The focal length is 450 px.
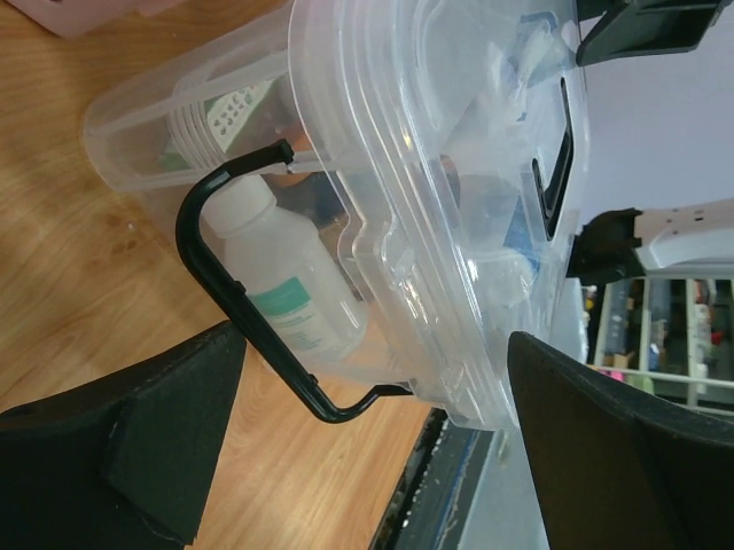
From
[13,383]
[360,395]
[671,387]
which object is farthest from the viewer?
[671,387]

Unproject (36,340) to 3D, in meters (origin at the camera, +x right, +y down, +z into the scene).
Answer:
(-0.114, 0.021, 0.149)

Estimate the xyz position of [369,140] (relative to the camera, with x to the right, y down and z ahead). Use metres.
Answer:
(-0.001, -0.030, 0.096)

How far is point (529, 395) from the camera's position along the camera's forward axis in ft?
0.402

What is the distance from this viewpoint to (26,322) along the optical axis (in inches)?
5.77

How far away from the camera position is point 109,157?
154 millimetres

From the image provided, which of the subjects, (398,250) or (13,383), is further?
(13,383)

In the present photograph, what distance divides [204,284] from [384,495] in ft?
0.898

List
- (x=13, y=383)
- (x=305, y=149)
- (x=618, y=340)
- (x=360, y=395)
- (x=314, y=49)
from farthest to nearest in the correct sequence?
(x=618, y=340) > (x=360, y=395) > (x=13, y=383) > (x=305, y=149) > (x=314, y=49)

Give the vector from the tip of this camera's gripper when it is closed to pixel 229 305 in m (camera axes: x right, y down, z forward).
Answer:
(-0.041, -0.011, -0.019)

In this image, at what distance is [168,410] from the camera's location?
96 millimetres

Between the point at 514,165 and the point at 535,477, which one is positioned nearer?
the point at 535,477

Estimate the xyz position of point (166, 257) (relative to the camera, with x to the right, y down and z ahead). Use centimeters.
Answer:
(-8.7, -0.9, 18.8)

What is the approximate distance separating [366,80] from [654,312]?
17.116ft

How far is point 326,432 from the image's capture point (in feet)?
0.911

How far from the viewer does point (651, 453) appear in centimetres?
6.9

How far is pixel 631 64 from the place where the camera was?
71.3cm

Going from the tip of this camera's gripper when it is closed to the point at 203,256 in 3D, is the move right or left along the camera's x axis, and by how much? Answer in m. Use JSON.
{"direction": "left", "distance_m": 0.046}

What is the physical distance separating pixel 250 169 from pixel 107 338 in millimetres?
100

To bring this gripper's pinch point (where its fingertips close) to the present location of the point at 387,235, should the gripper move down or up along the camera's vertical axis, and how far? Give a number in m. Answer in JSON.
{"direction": "up", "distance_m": 0.029}

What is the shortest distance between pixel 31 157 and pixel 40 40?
0.040 m

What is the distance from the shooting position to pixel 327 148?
0.329 feet

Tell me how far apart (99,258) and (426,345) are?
12.6 centimetres

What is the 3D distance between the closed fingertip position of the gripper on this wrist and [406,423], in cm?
23.8

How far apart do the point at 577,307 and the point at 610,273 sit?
51.0 centimetres

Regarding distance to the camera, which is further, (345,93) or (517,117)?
(517,117)

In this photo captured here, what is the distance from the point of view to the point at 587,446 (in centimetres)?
8.9
